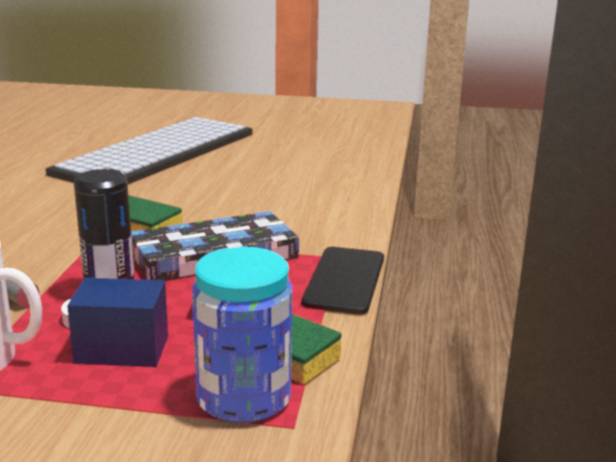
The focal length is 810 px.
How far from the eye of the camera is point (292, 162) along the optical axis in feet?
4.237

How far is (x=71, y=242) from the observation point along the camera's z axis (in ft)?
3.232

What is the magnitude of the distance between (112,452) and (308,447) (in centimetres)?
15.2

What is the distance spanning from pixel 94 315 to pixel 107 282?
48mm

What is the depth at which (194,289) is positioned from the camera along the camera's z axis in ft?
2.088

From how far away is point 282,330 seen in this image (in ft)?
2.085

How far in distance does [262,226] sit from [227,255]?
31.2 cm

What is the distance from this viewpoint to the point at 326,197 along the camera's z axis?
45.06 inches

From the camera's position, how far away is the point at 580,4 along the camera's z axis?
4.248ft

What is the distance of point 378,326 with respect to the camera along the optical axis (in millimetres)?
2540

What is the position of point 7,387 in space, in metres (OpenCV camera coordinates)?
(-0.261, 0.136, 0.692)

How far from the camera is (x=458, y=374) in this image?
2299mm

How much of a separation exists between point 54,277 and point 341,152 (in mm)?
591

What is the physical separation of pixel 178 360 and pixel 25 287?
0.497 ft

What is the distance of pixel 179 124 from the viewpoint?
4.681 ft

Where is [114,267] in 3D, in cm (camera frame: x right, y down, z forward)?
(-19.7, 3.7, 81.7)

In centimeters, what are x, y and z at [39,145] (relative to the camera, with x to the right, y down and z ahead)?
(-45.3, -14.4, 135.2)
